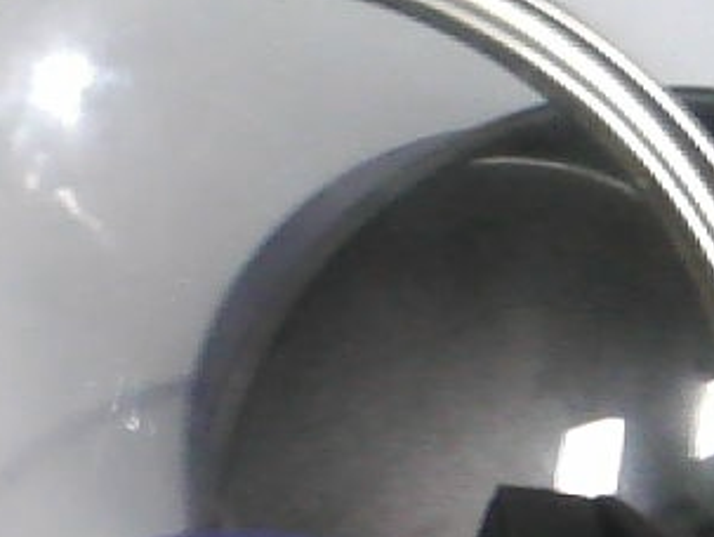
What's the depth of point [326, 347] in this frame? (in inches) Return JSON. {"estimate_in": 10.1}
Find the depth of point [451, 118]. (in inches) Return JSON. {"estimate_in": 11.4}
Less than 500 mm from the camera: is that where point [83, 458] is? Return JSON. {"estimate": true}
